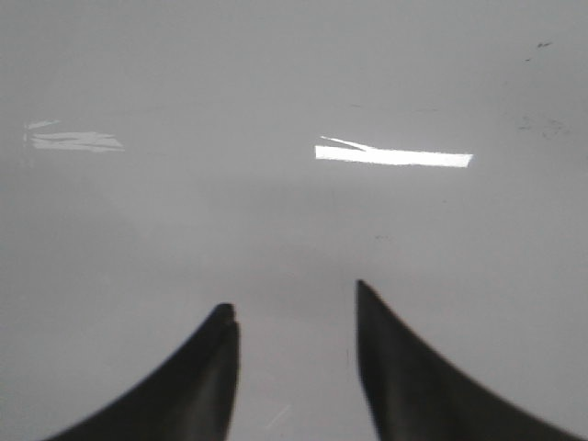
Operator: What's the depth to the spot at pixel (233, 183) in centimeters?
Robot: 35.7 cm.
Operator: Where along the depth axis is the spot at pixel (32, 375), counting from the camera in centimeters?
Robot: 39.7 cm.
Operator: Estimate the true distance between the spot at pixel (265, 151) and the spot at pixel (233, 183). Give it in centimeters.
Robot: 3.6 cm.
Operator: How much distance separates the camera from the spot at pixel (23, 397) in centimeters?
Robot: 40.0 cm.
